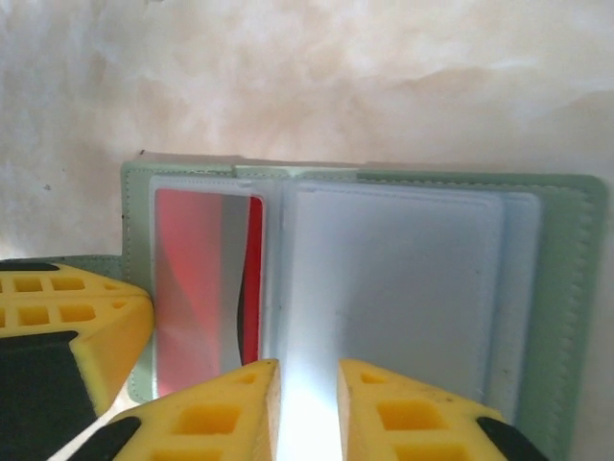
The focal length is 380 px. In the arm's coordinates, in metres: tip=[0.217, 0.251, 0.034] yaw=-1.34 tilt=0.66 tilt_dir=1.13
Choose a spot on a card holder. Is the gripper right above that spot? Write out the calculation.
Card holder: at (566, 289)
Where the gripper would land: (339, 355)
Gap right in the image: about 0.054 m
Gap up in the image: about 0.022 m
Image right, in the arm's axes = (cos(yaw), sin(yaw)) = (cos(-1.34), sin(-1.34)) = (0.229, -0.973)
Image up, in the arm's axes = (-sin(yaw), cos(yaw)) = (0.973, 0.229)
Move = gap right * image right + gap up * image up = 0.054 * (0.229, -0.973) + 0.022 * (0.973, 0.229) = (0.034, -0.048) m
Target = tip + move = (0.217, 0.251) + (0.034, -0.048) = (0.251, 0.203) m
Length of the move = sqrt(0.034^2 + (-0.048)^2) = 0.059 m
Lined up (within 0.02 m)? 0.059 >= 0.02, so no
